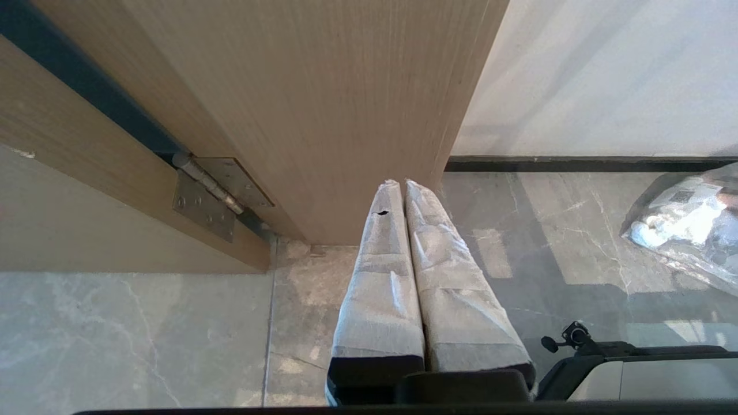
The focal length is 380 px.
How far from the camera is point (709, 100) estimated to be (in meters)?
0.525

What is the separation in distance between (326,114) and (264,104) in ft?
0.145

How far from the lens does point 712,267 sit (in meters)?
0.674

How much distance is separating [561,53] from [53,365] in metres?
0.905

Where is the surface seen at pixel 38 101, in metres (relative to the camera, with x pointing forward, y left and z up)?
(0.218, 0.193, 0.066)

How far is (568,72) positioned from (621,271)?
1.330 feet

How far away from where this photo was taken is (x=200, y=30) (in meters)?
0.201

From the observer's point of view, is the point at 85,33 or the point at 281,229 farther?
the point at 281,229

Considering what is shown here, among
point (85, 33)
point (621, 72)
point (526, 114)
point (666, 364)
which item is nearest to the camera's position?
point (85, 33)

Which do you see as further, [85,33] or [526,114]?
[526,114]

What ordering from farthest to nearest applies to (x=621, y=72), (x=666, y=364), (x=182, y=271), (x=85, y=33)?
(x=182, y=271), (x=621, y=72), (x=666, y=364), (x=85, y=33)

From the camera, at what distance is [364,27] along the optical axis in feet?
0.647

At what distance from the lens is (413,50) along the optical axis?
0.212m

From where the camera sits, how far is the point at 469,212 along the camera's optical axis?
713 mm

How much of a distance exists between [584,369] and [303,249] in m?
0.468

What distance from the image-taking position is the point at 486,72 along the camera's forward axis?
470 millimetres

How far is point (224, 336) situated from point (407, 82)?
555 millimetres

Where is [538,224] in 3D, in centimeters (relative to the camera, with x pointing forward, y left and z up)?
(70.4, -31.6, -2.1)

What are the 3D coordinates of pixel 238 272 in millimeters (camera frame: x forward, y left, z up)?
(629, 220, -100)

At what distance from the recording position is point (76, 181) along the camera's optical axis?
25.4 cm

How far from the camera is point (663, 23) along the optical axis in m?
0.391

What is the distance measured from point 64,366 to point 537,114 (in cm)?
87.4

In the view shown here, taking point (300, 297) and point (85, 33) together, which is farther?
point (300, 297)
